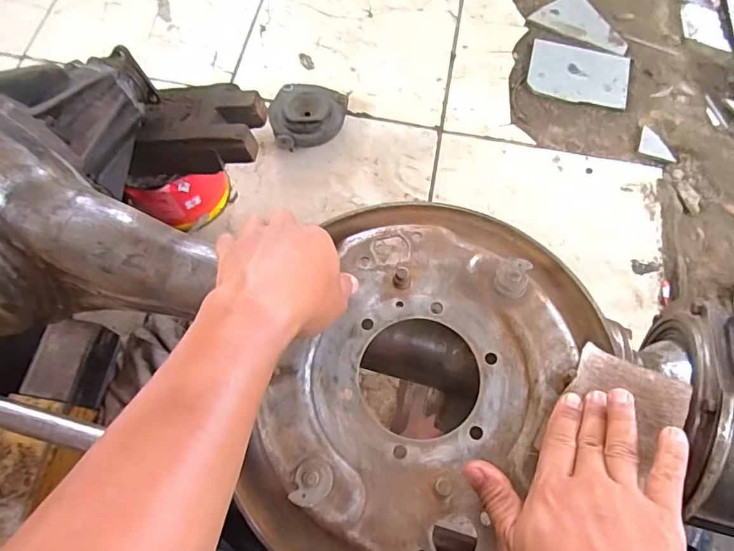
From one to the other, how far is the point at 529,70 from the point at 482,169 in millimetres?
242

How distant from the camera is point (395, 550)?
331 millimetres

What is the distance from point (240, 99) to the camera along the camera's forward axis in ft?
2.108

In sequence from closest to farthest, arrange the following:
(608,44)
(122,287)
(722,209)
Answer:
(122,287), (722,209), (608,44)

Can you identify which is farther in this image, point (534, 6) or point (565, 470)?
point (534, 6)

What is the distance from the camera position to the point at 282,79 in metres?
0.927

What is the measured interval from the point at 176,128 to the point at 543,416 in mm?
557

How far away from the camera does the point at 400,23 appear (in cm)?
99.3

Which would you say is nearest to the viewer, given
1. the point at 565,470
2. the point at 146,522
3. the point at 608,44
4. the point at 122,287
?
the point at 146,522

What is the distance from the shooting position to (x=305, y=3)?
100.4cm

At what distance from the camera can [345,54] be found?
0.961 meters

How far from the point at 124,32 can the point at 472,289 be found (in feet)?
3.036

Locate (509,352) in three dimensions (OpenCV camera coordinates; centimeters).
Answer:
(11.0, 6.0, 38.3)

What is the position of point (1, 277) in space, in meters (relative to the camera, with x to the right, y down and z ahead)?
(-0.308, 0.002, 0.417)

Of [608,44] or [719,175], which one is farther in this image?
[608,44]

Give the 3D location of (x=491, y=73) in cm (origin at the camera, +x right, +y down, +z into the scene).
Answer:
(24.0, -38.8, 95.2)

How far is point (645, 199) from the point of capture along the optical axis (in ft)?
2.805

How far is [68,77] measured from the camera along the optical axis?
1.793ft

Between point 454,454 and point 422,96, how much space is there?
74.4cm

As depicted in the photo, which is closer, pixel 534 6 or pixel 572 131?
pixel 572 131

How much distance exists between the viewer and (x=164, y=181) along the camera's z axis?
69.9 centimetres

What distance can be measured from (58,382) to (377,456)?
427 mm

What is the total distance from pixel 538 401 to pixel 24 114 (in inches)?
19.47
